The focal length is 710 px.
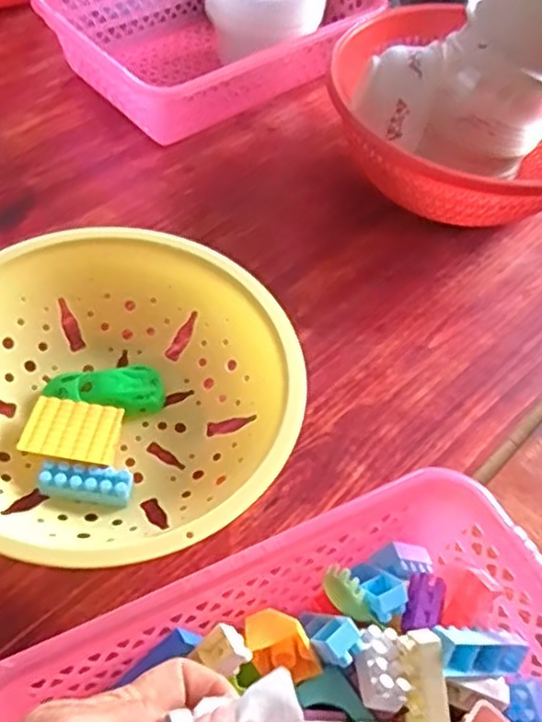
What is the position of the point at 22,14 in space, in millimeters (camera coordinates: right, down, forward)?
(-275, -382, 797)

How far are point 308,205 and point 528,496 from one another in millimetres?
322

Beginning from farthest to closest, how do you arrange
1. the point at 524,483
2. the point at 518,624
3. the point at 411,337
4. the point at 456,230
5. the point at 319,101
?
1. the point at 319,101
2. the point at 456,230
3. the point at 411,337
4. the point at 524,483
5. the point at 518,624

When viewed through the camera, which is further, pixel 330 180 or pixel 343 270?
pixel 330 180

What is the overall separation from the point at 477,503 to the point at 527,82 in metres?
0.363

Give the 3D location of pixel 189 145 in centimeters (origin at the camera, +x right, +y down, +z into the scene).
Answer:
(-7.9, -20.7, 69.4)

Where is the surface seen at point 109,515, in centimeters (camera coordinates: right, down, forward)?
(-10.6, 10.1, 45.7)

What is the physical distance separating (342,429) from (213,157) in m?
0.319

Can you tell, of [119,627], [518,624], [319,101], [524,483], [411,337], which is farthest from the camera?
[319,101]

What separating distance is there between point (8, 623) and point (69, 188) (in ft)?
1.285

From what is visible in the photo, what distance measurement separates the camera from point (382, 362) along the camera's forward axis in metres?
0.557

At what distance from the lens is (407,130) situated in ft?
2.004

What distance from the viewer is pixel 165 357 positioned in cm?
53.7

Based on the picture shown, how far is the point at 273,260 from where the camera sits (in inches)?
24.23

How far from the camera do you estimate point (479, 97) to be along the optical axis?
1.981 feet

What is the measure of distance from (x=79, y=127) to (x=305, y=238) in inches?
10.03

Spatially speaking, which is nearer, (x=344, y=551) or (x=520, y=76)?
(x=344, y=551)

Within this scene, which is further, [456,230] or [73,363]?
[456,230]

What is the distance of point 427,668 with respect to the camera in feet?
1.178

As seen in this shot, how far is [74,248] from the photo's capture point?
52.1 cm

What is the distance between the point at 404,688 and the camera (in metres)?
0.358

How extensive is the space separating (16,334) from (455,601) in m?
0.350

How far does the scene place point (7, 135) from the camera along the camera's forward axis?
679mm
